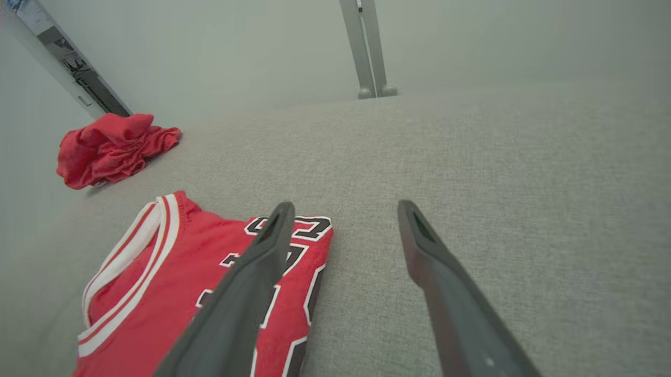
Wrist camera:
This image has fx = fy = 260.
Between the crumpled red garment seen at (113, 149) and the jersey seen at (173, 272), the distance is 13.2 inches.
The range from the camera to the jersey seen at (173, 272) is 8.2 inches.
Checking the crumpled red garment seen at (113, 149) against the point at (440, 136), the one with less depth is the point at (440, 136).
